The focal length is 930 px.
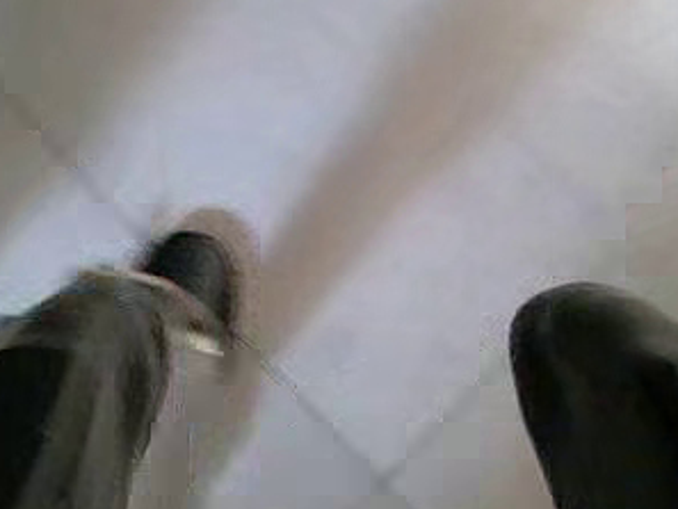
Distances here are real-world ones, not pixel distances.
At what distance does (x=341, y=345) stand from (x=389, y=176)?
0.124m

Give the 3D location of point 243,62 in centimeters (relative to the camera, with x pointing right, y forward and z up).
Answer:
(-6.6, 62.9, 13.2)

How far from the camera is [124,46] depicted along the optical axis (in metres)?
0.623

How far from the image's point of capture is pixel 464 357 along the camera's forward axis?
667 millimetres

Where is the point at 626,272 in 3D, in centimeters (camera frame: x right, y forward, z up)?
(20.4, 67.6, -1.3)

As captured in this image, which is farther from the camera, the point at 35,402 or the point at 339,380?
the point at 339,380

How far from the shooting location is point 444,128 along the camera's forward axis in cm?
64.4

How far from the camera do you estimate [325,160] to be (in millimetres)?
643

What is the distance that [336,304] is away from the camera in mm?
656

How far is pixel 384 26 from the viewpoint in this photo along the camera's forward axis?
0.634m

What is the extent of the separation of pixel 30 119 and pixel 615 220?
418 millimetres

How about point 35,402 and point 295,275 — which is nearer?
point 35,402

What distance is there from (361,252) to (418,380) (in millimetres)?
101

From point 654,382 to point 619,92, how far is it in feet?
2.032

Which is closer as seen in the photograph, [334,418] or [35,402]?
[35,402]

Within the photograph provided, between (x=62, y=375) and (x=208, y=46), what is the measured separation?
1.897 feet

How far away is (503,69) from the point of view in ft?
2.118

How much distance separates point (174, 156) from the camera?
2.085 feet

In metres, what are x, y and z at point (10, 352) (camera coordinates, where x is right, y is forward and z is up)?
(-0.027, 0.075, -0.008)

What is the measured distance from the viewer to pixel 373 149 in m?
0.642

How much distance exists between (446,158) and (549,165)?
0.244ft
